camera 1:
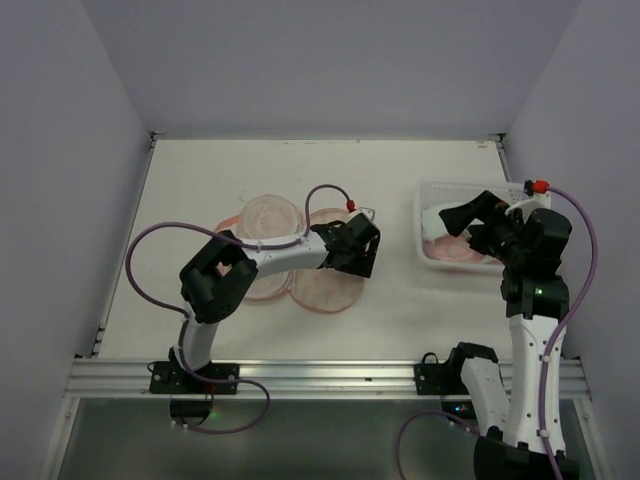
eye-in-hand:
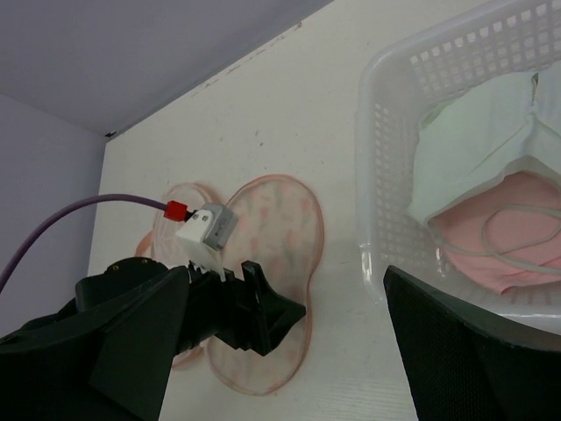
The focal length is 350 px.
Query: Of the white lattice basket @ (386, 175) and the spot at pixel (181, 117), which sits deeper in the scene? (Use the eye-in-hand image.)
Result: The spot at pixel (181, 117)
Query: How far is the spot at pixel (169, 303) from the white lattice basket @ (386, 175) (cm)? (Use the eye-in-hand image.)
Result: Around 26.7 cm
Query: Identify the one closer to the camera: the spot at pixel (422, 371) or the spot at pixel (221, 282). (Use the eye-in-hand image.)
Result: The spot at pixel (422, 371)
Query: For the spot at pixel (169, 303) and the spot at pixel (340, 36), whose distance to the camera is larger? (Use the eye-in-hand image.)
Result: The spot at pixel (340, 36)
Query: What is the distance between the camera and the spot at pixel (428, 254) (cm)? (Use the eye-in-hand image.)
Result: Around 36.0 cm
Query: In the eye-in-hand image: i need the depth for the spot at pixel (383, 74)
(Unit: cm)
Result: Around 34.9 cm
